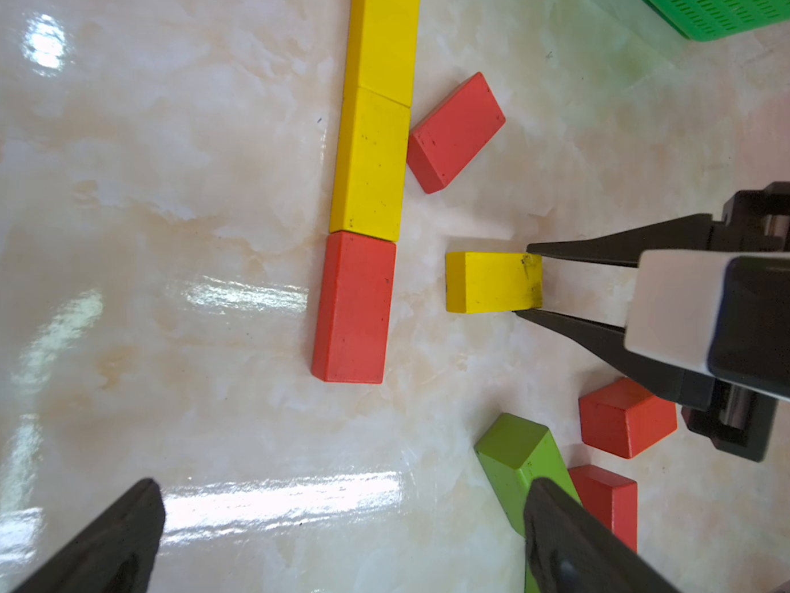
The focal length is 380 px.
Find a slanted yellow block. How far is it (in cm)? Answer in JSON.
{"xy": [493, 281], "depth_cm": 19.9}
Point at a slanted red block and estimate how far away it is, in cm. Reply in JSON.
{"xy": [626, 420], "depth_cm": 23.0}
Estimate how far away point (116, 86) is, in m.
0.137
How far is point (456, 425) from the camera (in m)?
0.207
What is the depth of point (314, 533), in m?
0.169
